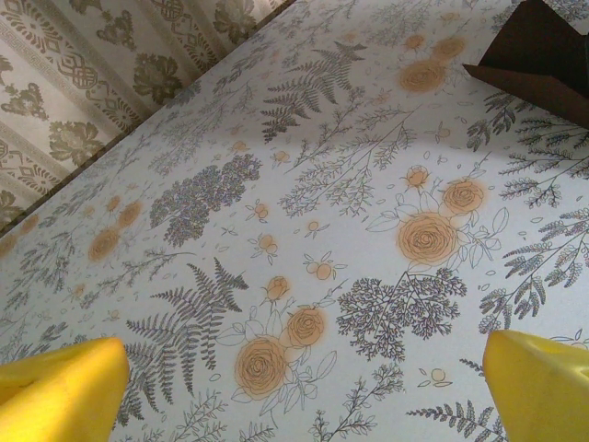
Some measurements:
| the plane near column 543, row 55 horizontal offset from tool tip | 18.2 centimeters to the right |
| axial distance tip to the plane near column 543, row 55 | 22.5 centimeters |
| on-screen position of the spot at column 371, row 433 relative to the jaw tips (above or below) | below |
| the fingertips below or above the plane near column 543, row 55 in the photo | below |
